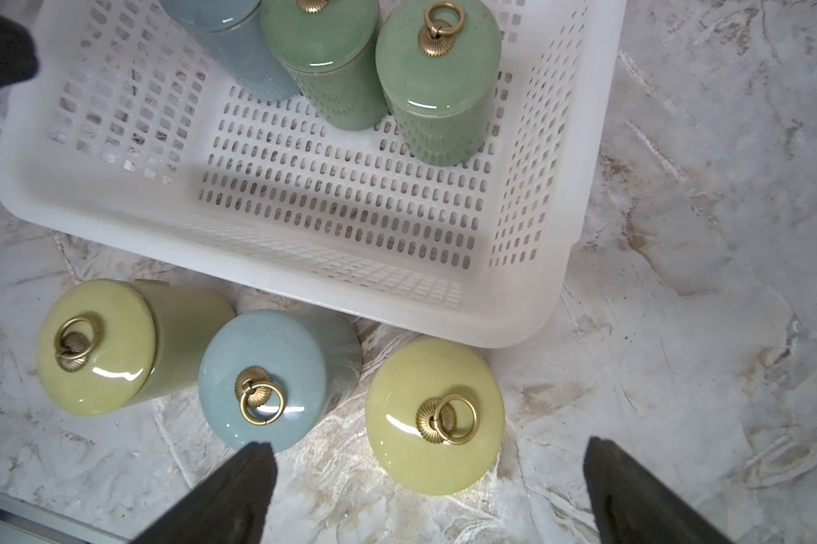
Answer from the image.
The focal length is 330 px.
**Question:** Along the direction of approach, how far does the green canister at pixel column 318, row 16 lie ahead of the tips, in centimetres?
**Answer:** 18.6 centimetres

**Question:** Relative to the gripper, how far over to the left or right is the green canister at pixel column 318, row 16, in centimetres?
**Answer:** 7.2 centimetres left

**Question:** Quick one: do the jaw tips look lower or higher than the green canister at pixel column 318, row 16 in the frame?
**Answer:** lower

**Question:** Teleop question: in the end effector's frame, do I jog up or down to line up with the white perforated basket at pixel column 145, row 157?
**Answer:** up

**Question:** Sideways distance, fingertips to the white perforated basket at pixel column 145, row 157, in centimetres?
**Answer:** 23.1 centimetres left

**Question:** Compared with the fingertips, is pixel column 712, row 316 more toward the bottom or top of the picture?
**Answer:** top

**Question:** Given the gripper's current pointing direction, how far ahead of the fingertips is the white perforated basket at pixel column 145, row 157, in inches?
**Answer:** 8.2 inches

